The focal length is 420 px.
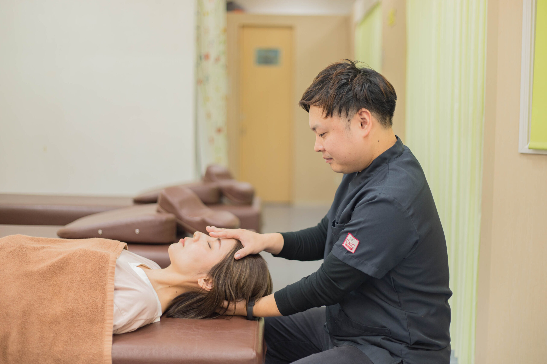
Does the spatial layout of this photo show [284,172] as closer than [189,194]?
No

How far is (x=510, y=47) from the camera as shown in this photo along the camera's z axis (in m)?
1.45

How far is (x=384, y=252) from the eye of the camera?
104 centimetres

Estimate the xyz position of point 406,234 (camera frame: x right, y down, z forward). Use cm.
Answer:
(34, 13, 106)

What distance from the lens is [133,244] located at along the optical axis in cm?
197

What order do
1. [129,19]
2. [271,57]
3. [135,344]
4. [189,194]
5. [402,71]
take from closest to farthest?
1. [135,344]
2. [189,194]
3. [402,71]
4. [129,19]
5. [271,57]

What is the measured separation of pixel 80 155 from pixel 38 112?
56cm

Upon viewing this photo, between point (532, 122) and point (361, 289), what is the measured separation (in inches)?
32.9

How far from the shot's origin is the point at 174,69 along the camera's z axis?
377 cm

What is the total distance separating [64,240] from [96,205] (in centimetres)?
141

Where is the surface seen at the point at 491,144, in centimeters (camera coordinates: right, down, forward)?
(79, -14, 150)

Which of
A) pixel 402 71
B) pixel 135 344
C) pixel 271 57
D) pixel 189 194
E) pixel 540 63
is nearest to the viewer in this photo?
pixel 135 344

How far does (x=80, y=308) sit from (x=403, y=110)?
218 cm

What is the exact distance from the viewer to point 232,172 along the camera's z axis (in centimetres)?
601

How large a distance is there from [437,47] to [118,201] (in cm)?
232

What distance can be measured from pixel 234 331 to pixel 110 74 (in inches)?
129

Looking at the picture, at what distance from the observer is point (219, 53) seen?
158 inches

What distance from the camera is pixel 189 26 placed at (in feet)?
12.2

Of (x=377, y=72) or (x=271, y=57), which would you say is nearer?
(x=377, y=72)

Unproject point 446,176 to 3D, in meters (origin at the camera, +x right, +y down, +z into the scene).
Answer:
(0.79, -0.02, 1.89)

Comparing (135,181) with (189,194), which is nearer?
(189,194)

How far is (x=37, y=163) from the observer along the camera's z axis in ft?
12.9

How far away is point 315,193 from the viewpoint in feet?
19.6
